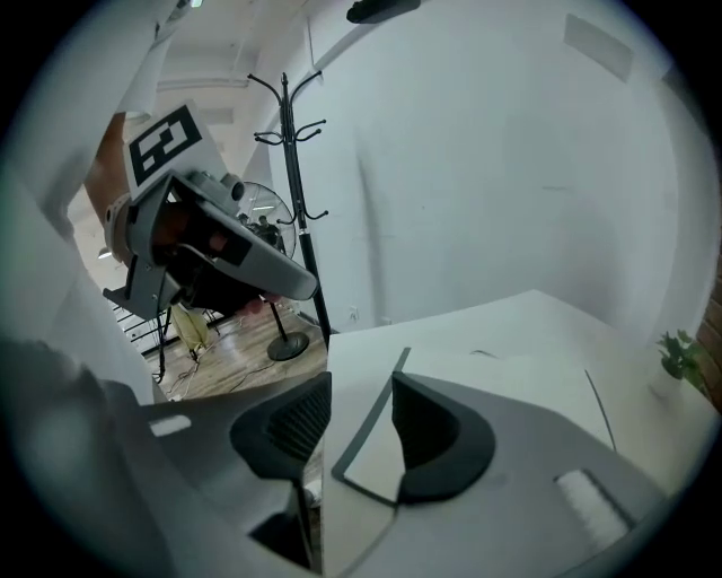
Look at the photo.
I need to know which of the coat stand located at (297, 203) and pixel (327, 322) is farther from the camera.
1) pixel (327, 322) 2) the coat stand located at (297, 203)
1

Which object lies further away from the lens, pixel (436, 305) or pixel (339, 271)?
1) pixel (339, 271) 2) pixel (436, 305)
1

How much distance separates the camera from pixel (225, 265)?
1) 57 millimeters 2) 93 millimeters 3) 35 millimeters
2

